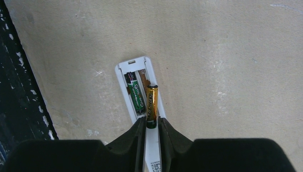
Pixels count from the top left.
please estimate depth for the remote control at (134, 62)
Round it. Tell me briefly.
15cm, roughly.
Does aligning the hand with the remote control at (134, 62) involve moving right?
No
